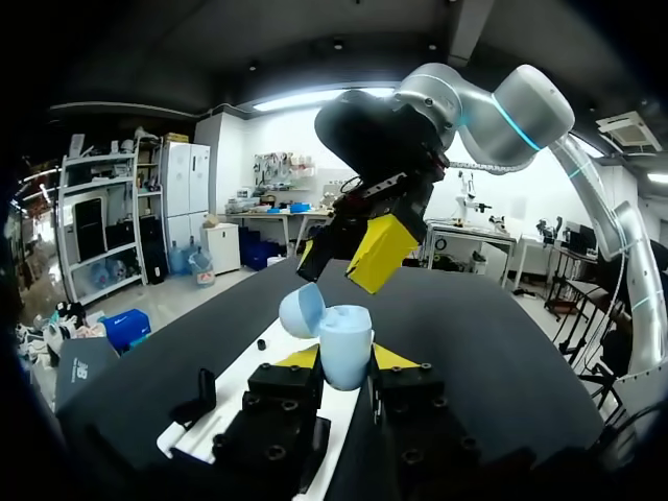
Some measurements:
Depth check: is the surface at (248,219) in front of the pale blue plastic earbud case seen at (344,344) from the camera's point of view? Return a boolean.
False
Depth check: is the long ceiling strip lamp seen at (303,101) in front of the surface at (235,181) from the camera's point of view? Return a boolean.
True
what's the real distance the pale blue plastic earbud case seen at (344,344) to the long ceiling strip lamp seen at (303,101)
Approx. 352.8 cm
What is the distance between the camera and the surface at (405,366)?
Approx. 8.6 cm
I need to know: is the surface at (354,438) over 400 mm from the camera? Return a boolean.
False
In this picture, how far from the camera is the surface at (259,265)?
Approx. 275.4 cm
